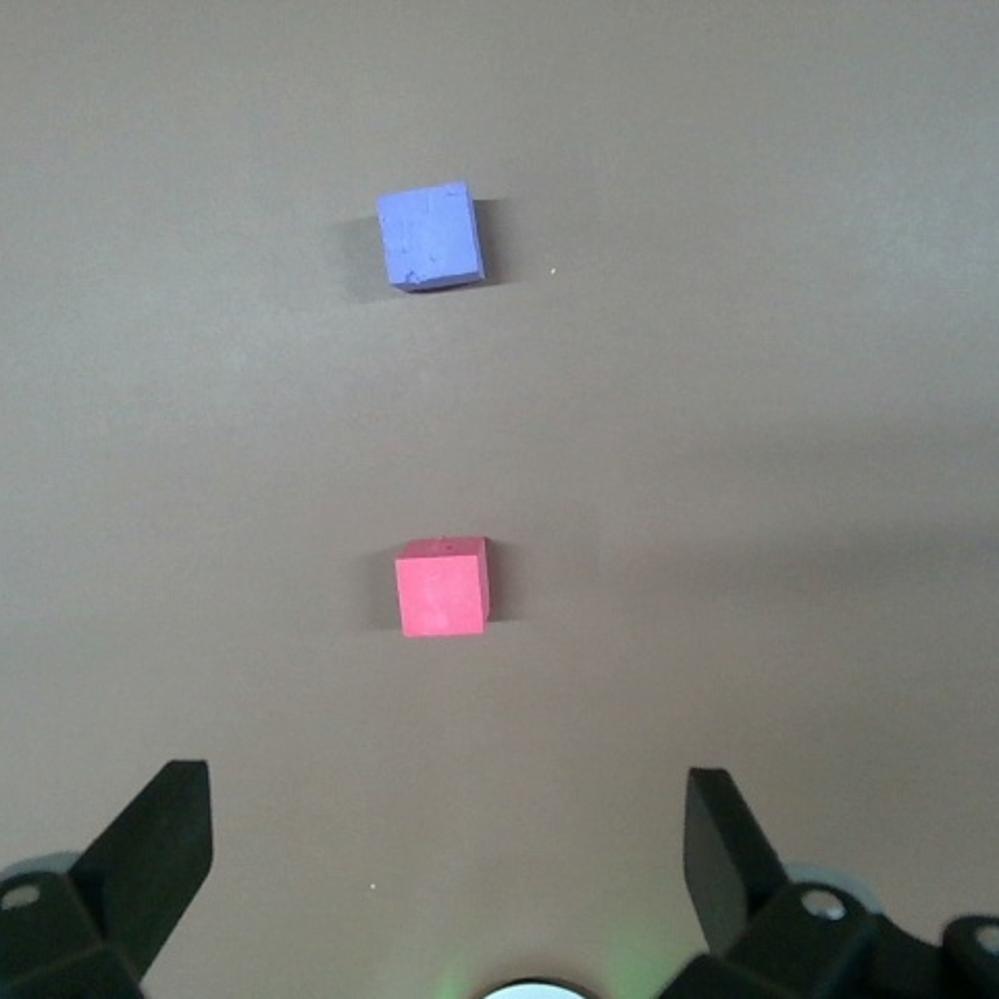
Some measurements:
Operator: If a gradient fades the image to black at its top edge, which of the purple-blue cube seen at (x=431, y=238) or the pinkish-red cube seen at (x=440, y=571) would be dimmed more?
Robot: the purple-blue cube
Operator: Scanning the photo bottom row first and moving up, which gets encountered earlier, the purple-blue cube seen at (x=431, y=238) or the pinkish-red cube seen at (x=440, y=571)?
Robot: the pinkish-red cube
